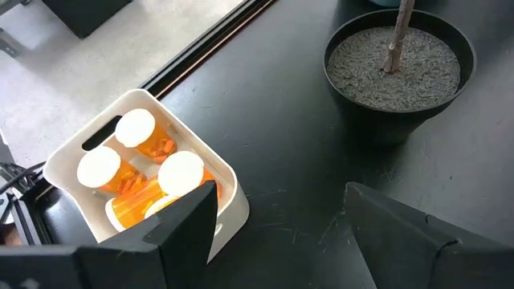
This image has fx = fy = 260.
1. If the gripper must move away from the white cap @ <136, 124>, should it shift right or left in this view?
right
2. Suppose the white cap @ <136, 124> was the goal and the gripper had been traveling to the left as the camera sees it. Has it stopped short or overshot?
stopped short
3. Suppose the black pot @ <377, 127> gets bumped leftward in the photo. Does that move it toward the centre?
yes
